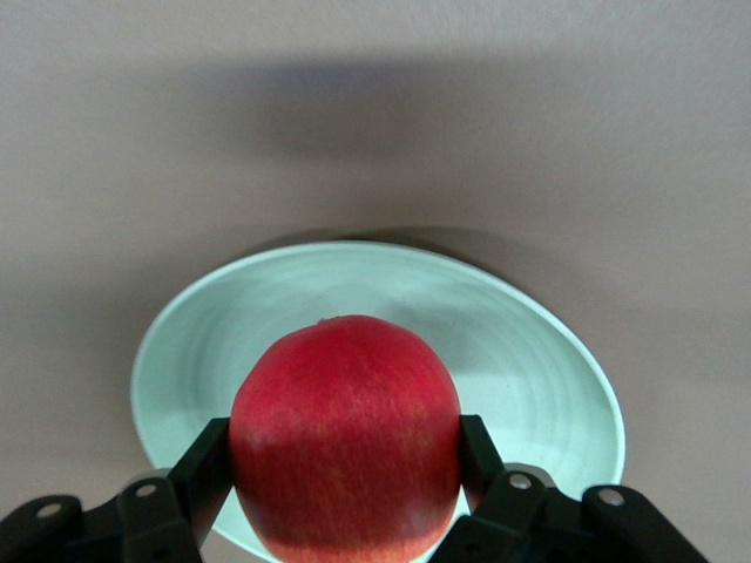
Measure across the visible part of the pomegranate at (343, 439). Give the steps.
Actual span ~ 6.8 cm
Endpoints: (229, 439), (459, 439)
Apparent span = 459 - 229 = 230 px
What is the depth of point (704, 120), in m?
0.150
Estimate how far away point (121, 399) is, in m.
0.249
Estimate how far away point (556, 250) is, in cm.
17.7
